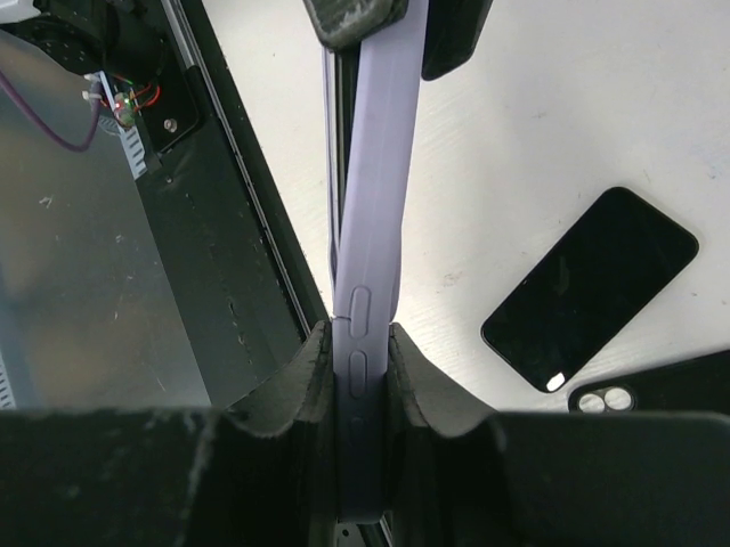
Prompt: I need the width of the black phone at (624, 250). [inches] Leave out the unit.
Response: 2.7

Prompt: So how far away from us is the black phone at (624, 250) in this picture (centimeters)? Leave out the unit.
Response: 30.2

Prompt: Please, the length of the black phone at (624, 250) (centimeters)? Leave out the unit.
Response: 14.5

